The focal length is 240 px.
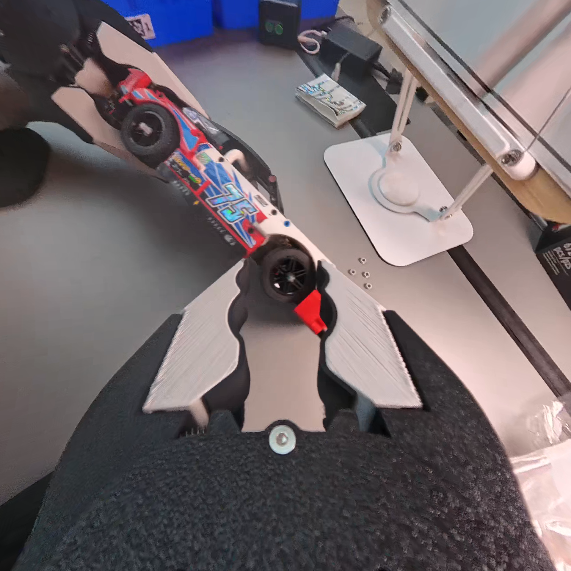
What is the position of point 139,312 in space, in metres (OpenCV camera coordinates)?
(-0.165, 0.030, 0.270)

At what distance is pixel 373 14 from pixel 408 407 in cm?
38.2

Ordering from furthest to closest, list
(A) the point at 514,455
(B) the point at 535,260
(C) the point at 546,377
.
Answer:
(B) the point at 535,260 → (C) the point at 546,377 → (A) the point at 514,455

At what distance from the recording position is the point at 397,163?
1.276ft

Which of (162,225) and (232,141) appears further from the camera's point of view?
(162,225)

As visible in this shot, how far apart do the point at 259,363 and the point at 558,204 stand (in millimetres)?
290

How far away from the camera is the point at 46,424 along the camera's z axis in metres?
0.225

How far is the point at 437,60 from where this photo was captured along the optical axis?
0.698 feet

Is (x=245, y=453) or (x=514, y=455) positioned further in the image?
(x=514, y=455)

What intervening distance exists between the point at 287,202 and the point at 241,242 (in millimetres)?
198

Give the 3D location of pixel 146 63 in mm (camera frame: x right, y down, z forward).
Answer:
(-123, -196, 211)

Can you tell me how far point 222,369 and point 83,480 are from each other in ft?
0.114

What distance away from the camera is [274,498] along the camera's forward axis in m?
0.043

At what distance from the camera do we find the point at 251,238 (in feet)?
0.562

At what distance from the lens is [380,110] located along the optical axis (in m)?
0.441

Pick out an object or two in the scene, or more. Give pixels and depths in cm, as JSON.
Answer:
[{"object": "car", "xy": [222, 197], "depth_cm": 17.9}]

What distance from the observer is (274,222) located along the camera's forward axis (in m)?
0.176

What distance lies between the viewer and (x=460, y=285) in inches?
13.03
